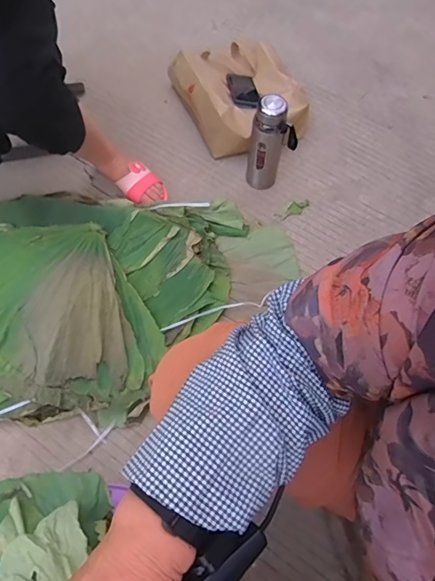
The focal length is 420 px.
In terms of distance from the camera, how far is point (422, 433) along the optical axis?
11.13 inches

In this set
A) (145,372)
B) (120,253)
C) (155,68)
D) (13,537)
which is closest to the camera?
(13,537)

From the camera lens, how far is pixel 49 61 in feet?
2.524

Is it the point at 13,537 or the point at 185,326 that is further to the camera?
the point at 185,326

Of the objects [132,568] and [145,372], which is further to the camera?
[145,372]

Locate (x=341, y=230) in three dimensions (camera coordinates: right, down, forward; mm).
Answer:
(321, -154, 1094)

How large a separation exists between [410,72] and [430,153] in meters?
0.359

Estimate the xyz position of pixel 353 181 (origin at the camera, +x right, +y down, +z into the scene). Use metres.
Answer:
(0.378, -0.303, 1.175)

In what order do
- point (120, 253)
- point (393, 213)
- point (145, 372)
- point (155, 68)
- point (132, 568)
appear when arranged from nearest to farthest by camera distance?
point (132, 568), point (145, 372), point (120, 253), point (393, 213), point (155, 68)

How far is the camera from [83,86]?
4.305ft

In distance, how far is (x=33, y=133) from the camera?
0.802 m

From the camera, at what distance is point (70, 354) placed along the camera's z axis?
2.718 feet

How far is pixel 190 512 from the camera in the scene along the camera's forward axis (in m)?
0.297

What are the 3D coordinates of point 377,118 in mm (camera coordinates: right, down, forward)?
(487, -522, 1285)

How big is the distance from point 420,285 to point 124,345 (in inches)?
28.18

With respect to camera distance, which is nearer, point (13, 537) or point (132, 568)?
point (132, 568)

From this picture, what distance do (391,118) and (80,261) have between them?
40.00 inches

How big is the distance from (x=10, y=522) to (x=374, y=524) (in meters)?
0.484

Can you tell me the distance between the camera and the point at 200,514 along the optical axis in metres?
0.299

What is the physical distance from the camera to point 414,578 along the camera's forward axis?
31.7cm

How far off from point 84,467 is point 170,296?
15.38 inches

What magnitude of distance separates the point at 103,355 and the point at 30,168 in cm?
61.9

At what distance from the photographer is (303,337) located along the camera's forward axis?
32.7cm
